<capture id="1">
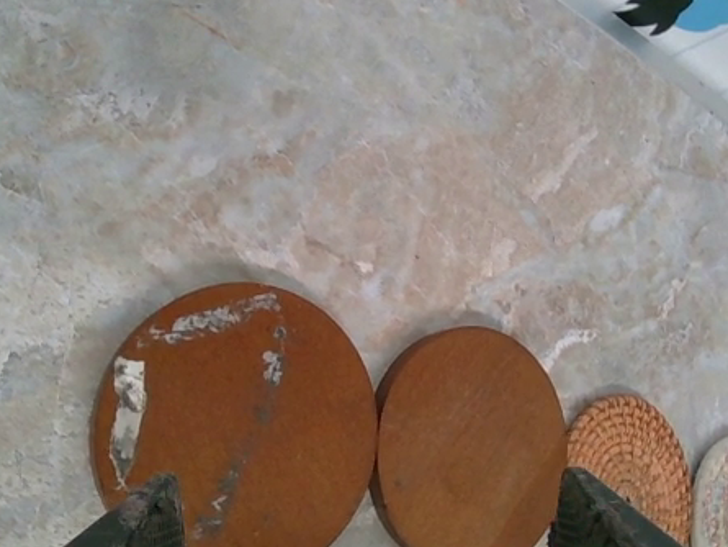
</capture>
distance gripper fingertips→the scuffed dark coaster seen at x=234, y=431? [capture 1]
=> Distance is 146 mm.
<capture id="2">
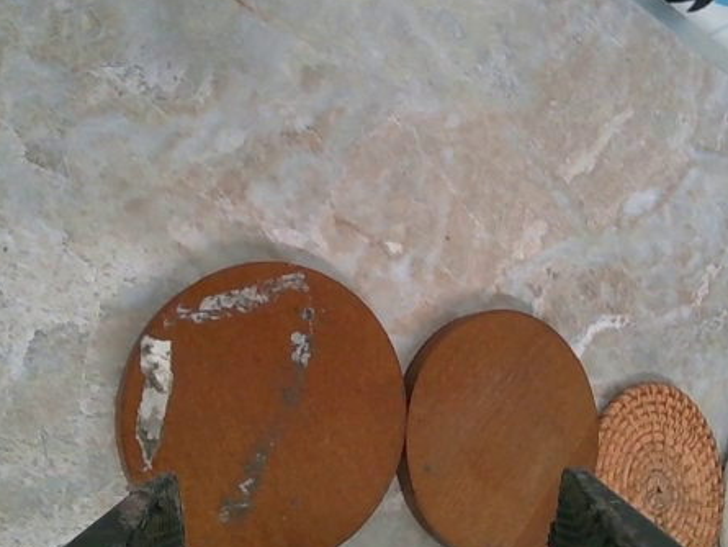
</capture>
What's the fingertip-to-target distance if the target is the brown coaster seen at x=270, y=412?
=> Estimated at 138 mm.
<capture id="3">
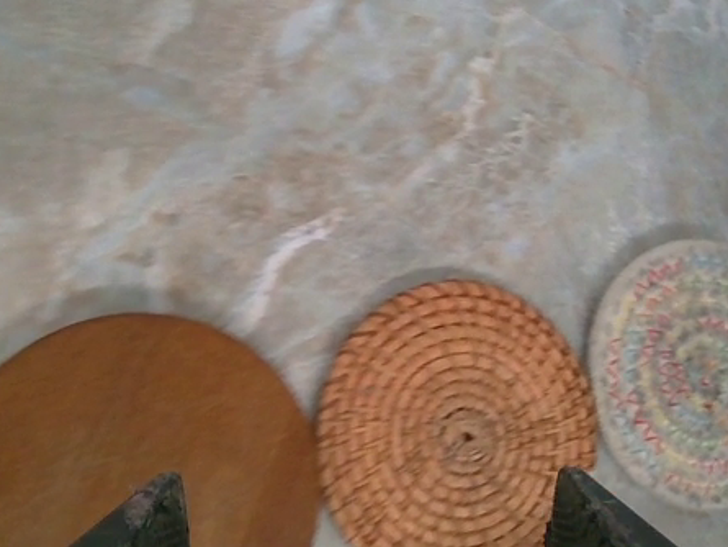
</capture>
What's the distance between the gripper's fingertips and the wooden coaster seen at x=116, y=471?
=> 115 mm in a straight line.
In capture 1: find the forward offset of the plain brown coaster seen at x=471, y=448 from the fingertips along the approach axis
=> Looks like 150 mm.
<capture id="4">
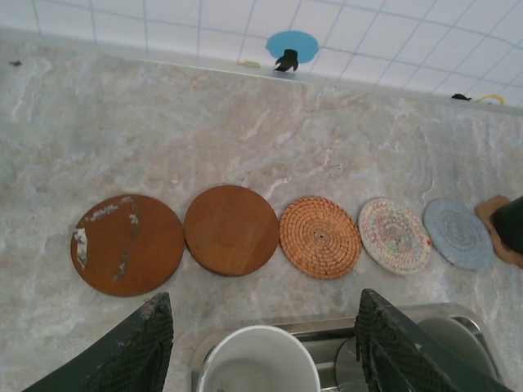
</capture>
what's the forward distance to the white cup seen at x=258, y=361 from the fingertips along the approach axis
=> 125 mm or so.
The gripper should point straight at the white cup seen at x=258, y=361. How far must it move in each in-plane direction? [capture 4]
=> Move the gripper 4 mm to the left and 202 mm down.
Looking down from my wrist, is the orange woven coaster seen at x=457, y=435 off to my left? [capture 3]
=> no
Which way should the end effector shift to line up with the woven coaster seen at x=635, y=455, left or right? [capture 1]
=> Looks like right.
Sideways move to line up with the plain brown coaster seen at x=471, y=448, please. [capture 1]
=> Close to 48 mm to the right.
